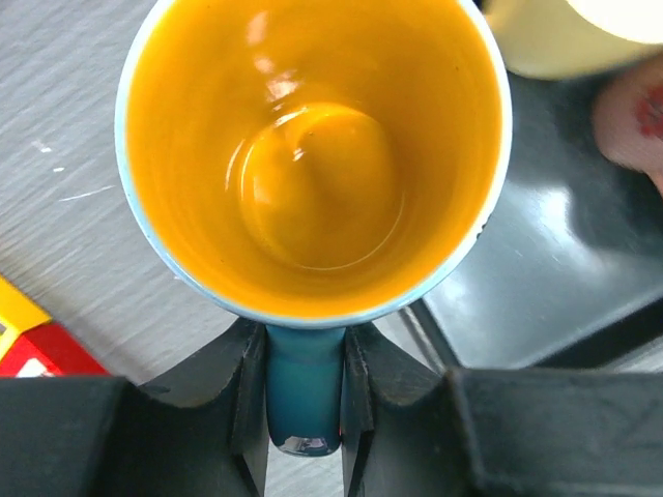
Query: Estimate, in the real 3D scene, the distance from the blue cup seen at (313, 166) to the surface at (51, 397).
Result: 12.4 centimetres
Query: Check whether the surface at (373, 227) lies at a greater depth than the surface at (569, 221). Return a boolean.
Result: false
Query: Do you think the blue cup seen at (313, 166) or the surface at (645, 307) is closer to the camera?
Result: the blue cup seen at (313, 166)
